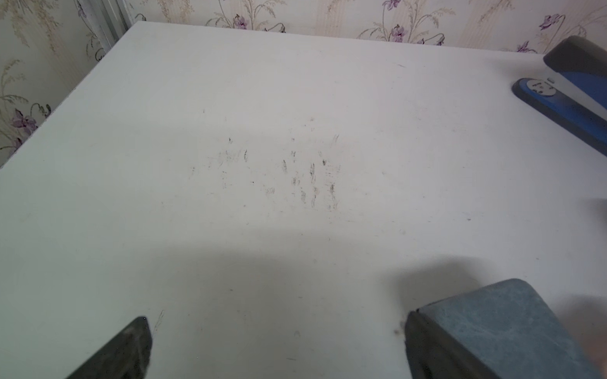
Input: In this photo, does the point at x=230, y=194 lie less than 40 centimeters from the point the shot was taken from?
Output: yep
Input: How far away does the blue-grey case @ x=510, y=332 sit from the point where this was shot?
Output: 14.5 centimeters
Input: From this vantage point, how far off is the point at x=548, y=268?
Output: 20.4 centimeters
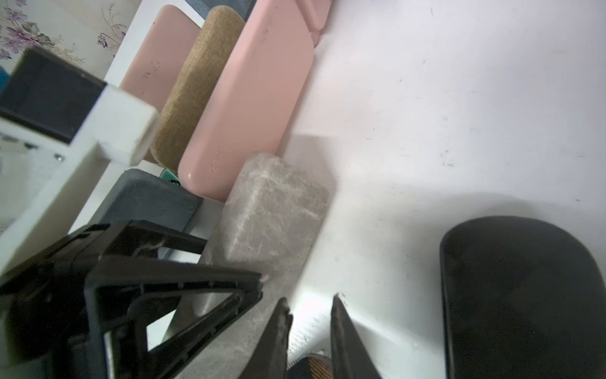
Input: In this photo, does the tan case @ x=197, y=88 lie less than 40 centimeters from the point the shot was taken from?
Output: yep
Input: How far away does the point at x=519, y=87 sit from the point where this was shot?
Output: 14.9 centimeters
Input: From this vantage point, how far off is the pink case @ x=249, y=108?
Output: 17.0 centimeters
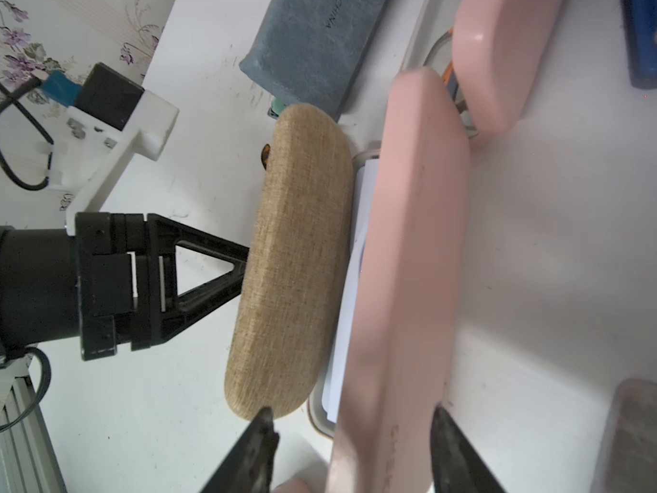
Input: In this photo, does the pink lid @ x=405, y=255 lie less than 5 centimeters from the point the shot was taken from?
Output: nope
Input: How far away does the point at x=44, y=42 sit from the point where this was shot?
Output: 43.8 centimeters
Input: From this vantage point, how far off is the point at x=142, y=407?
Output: 31.5 centimeters
